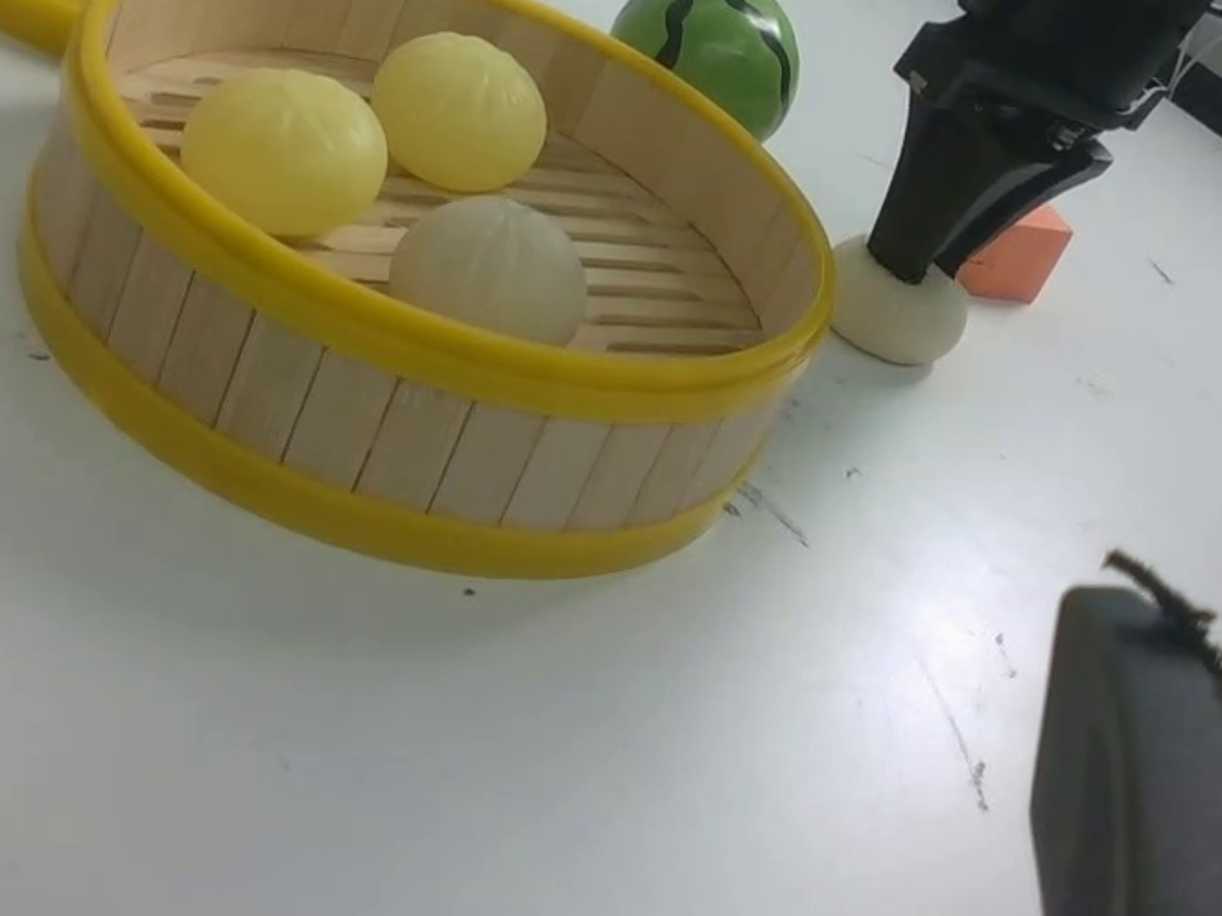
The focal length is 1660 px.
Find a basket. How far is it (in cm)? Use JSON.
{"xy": [439, 343], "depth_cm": 37.9}
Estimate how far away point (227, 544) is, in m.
0.392
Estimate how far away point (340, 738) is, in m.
0.357
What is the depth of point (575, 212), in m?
0.539
